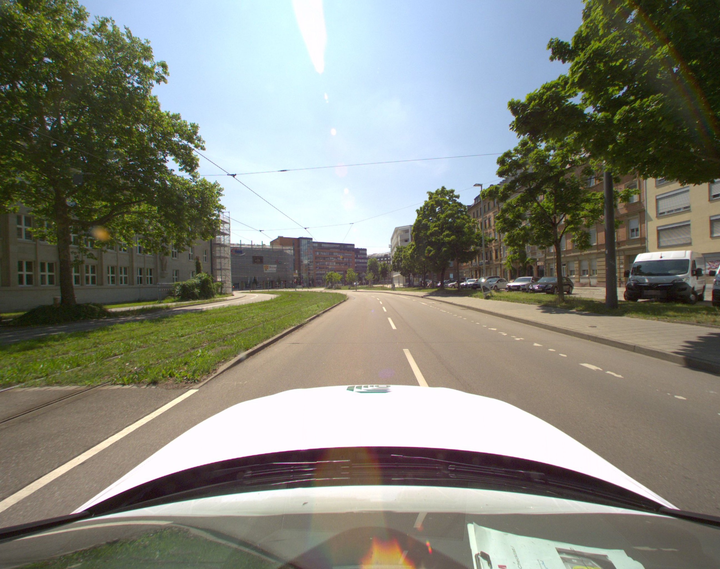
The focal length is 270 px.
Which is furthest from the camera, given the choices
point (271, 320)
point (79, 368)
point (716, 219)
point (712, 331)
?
point (716, 219)

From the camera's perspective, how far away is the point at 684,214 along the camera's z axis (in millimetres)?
22044

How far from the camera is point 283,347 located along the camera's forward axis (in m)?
6.67

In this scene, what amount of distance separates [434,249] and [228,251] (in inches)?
1389

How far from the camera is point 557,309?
12071mm

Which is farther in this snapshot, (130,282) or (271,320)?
(130,282)

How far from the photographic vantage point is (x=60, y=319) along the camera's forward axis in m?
14.0

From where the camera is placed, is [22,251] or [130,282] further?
[130,282]

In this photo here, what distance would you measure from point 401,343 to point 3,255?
98.5 feet

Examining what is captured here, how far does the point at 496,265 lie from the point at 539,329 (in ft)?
164

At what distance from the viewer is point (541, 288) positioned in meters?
20.0

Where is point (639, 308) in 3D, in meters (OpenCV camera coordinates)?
(10.64, 0.98, 10.43)

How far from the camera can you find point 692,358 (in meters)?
4.91

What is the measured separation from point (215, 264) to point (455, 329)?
146ft

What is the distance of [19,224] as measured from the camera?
20.2 metres

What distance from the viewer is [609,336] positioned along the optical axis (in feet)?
22.6

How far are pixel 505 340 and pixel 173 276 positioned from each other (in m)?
40.9

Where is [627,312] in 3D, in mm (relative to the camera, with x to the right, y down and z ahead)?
(9329, 1038, 9587)

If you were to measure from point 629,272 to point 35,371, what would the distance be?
21.2 metres

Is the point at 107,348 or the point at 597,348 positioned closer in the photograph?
the point at 597,348

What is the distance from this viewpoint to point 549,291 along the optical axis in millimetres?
19750

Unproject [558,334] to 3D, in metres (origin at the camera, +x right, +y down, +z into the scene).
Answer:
(5.80, 1.52, 8.06)

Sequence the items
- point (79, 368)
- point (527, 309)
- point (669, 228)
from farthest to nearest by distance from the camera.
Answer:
point (669, 228)
point (527, 309)
point (79, 368)
